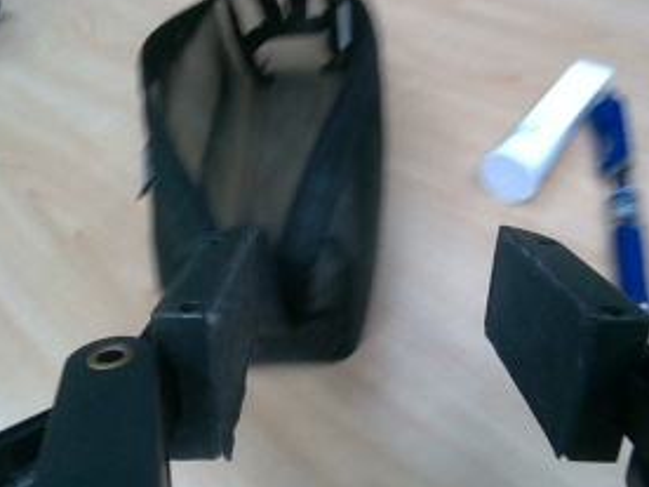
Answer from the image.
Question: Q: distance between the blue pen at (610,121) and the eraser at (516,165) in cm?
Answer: 6.6 centimeters.

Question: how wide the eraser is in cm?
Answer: 2.2 centimeters.

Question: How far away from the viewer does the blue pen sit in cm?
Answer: 24.7 centimeters.

